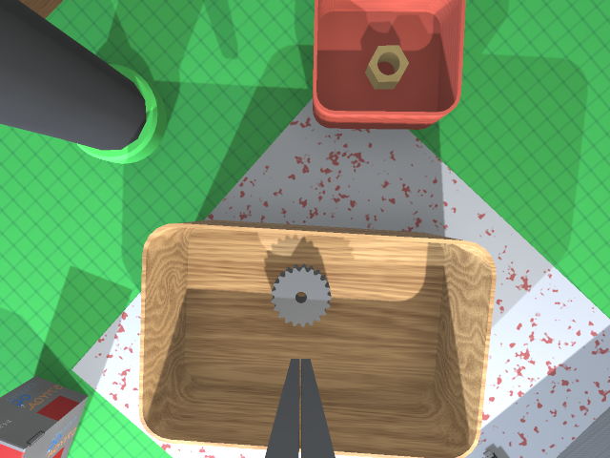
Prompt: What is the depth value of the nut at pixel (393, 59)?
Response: 10.9 inches

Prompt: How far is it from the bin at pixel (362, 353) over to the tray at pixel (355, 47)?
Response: 12.0 inches

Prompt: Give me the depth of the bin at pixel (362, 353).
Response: 12.0 inches

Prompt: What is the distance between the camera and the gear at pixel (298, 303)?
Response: 11.0 inches

